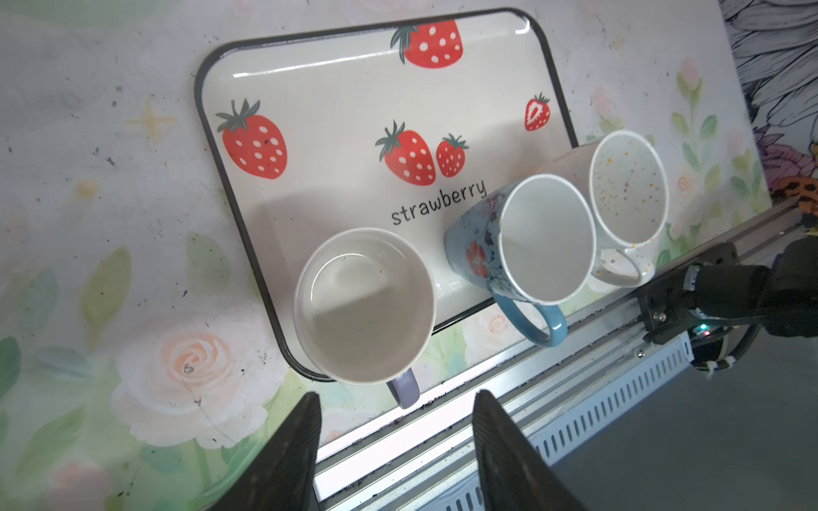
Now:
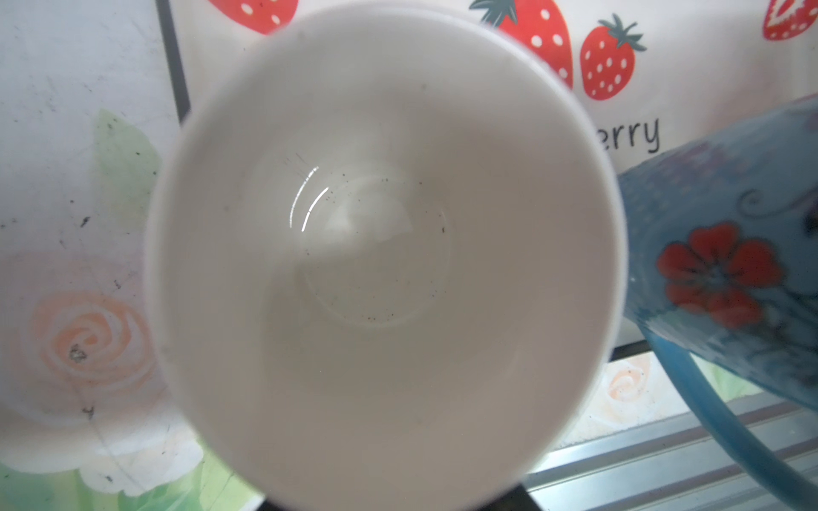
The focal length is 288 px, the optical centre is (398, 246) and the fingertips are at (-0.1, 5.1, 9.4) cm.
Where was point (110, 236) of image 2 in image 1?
[200, 298]
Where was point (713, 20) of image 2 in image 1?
[498, 126]
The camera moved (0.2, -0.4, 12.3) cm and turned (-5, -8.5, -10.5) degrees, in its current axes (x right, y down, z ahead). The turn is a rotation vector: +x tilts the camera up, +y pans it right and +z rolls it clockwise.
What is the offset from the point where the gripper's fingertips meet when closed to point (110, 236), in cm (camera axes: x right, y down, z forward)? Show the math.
Same point in image 1: (200, 298)
Lens distortion: small
Corrected for the turn = (200, 298) rotated by (5, 8.5, 10.5) degrees = (255, 239)
Disparity in x = 255 - 110 = 145 px
Pixels from centre = 255 - 398 = -143 px
Depth = (focal length * move right - pixels from centre * move ahead) / disparity = (288 * 0.2 - (-143) * 12.3) / 145 = (57.6 - (-1758.9)) / 145 = 1816.5 / 145 = 12.5 cm
Right of the camera = (x - centre x) * depth / focal length = (110 - 398) * 12.5 / 288 = -12.5 cm
Down from the camera = (y - centre y) * depth / focal length = (236 - 246) * 12.5 / 288 = -0.4 cm
From the fingertips = (right, down, depth) - fingertips = (-12.5, -0.4, 12.5) - (-0.1, 5.1, 9.4) = (-12.4, -5.5, 3.1) cm
If I closed now, would that point be between the fingertips? no
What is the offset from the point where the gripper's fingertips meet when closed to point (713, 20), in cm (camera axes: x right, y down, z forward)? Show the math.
Same point in image 1: (498, 126)
Lens distortion: small
Corrected for the turn = (498, 126) rotated by (5, 8.5, 10.5) degrees = (580, 112)
Disparity in x = 580 - 713 = -133 px
Pixels from centre = 580 - 398 = 182 px
Depth = (focal length * move right - pixels from centre * move ahead) / disparity = (288 * 0.2 - 182 * 12.3) / (-133) = (57.6 - 2238.6) / (-133) = -2181 / (-133) = 16.4 cm
Right of the camera ≈ 18.0 cm
Down from the camera ≈ -12.0 cm
From the fingertips = (right, down, depth) - fingertips = (18.0, -12.0, 16.4) - (-0.1, 5.1, 9.4) = (18.1, -17.1, 7.0) cm
If I closed now, would that point be between the fingertips? no
